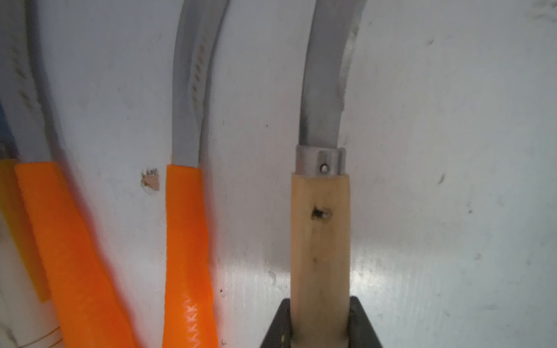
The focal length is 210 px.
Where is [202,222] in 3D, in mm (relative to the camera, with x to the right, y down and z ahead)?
(-36, 22, 107)

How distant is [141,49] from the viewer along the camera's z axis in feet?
0.324

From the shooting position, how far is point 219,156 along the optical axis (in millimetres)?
104

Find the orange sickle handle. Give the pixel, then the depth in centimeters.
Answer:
(186, 259), 10.4 centimeters

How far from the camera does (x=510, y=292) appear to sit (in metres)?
0.107

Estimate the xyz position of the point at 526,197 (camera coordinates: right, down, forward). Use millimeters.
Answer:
(124, 11, 96)

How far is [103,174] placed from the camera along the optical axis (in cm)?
11.1

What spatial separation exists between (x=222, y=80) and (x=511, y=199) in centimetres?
14.9

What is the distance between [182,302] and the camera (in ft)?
0.345

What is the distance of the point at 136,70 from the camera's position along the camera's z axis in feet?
0.330

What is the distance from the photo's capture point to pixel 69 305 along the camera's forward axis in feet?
0.357

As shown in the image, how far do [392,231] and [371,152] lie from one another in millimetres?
40

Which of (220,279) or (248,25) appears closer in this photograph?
(248,25)

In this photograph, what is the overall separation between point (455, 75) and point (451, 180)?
1.79 inches

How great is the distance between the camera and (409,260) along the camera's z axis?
0.352ft

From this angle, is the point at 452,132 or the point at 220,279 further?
the point at 220,279

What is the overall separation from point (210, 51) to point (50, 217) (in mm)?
98
